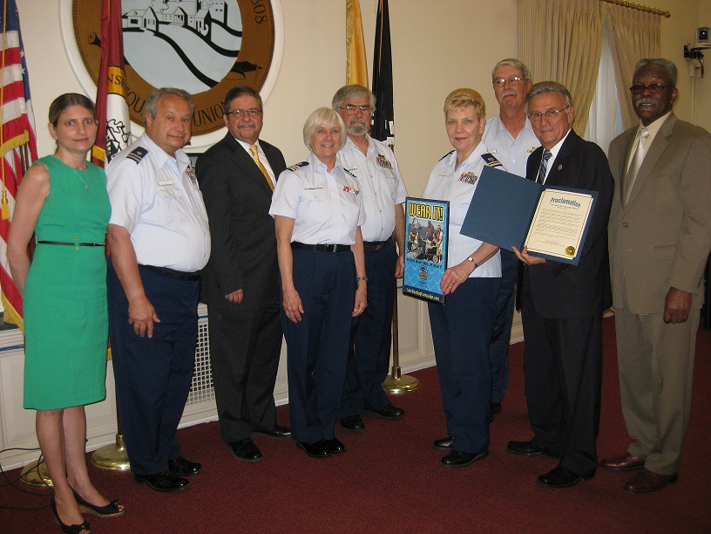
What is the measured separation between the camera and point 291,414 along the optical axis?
3.07 m

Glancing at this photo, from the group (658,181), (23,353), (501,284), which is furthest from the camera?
(501,284)

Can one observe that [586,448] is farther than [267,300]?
No

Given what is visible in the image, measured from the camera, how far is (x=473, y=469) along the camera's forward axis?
2.87 metres

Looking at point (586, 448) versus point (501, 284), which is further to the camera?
point (501, 284)

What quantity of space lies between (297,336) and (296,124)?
1597 mm

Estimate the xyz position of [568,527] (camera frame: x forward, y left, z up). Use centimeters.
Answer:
(234, -82, -100)

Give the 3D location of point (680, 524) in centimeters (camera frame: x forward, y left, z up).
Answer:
(234, -125, -99)

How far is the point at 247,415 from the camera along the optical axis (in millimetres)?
3240

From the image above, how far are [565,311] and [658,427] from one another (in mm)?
671

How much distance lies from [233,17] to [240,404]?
2246mm

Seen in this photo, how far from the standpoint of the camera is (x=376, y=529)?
2369mm

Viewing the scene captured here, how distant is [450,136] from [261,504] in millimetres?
1830

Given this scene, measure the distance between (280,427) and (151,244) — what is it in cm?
132

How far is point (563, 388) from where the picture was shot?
2639 mm

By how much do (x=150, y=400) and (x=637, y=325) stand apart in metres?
2.15

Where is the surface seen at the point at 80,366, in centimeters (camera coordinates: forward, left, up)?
(234, 106, -38)

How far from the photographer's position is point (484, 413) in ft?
9.37

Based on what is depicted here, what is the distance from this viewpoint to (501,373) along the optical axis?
3.66 metres

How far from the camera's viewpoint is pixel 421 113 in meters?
4.66

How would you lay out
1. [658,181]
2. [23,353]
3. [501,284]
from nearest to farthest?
[658,181] → [23,353] → [501,284]

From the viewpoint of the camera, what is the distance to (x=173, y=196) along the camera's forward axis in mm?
2588

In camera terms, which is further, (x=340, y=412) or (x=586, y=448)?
(x=340, y=412)
